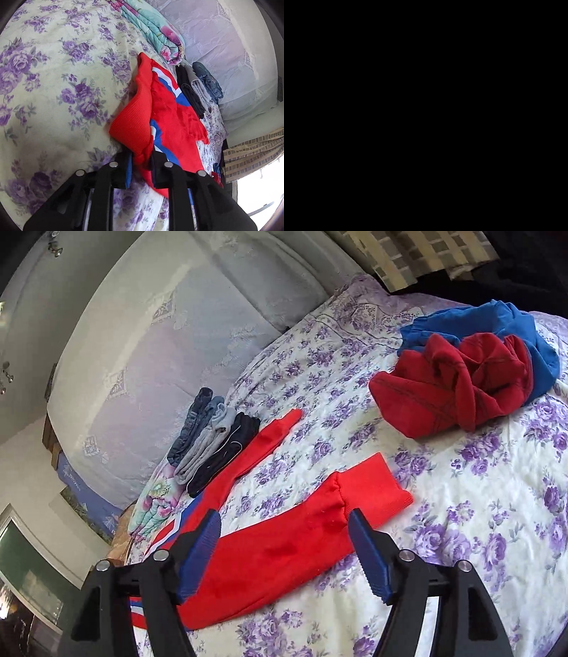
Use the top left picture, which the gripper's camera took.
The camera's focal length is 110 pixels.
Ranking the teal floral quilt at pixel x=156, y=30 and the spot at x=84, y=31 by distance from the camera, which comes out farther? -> the teal floral quilt at pixel x=156, y=30
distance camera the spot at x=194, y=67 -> around 49.7 centimeters
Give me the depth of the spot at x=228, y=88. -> around 68.3 centimeters
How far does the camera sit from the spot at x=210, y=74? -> around 50.6 centimeters
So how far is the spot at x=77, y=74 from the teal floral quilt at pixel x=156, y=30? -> around 39.3 centimeters
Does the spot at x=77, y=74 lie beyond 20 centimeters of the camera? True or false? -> false
